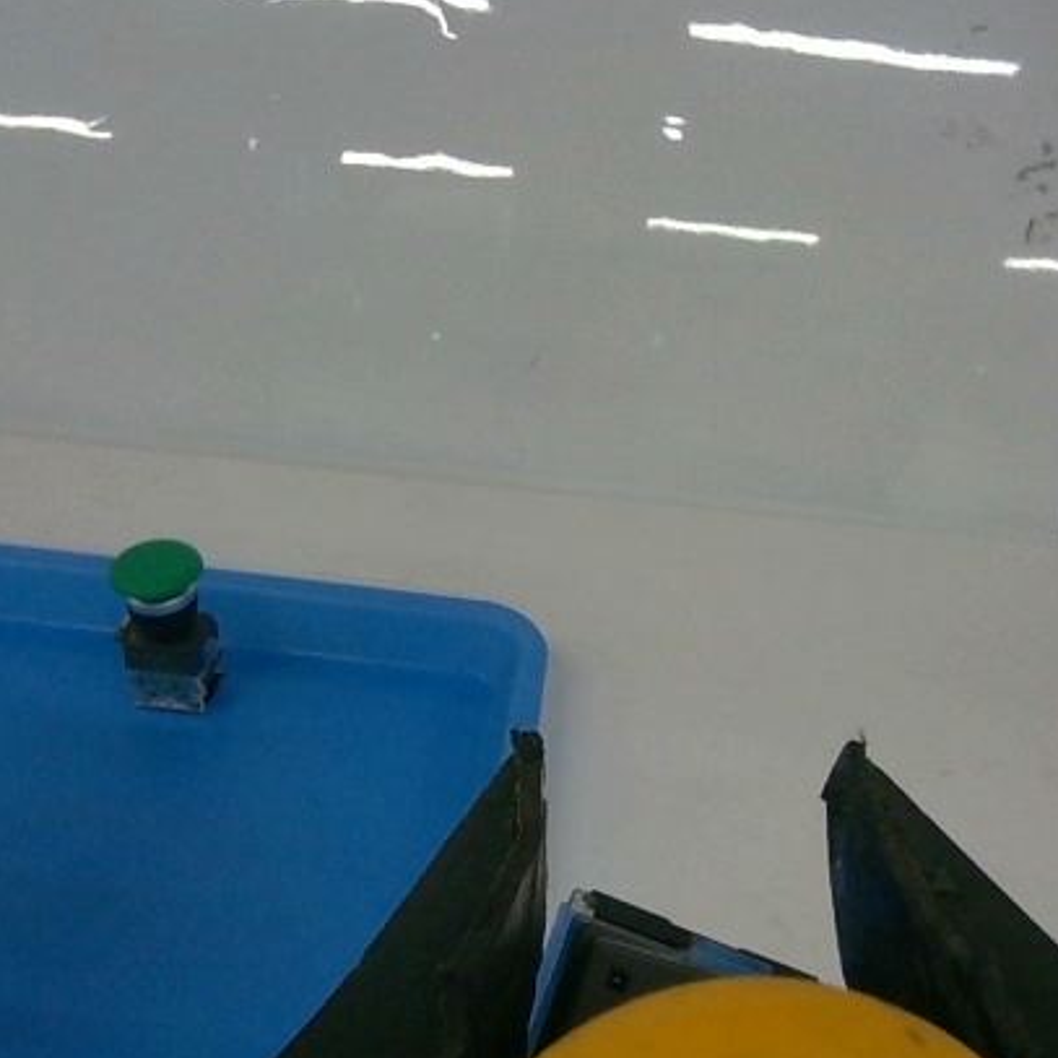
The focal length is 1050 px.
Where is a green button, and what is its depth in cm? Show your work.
Location: (152, 573)
Endpoints: (110, 570), (201, 570)
Span in the image = 201 - 110 = 91 px
True span ≈ 3.7 cm
Depth = focal length * true span / span in the image = 1050 * 3.7 / 91 = 42.7 cm
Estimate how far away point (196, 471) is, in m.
0.637
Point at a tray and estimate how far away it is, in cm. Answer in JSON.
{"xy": [118, 898], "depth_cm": 40.0}
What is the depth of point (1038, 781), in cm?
50.3
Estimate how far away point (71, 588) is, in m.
0.507
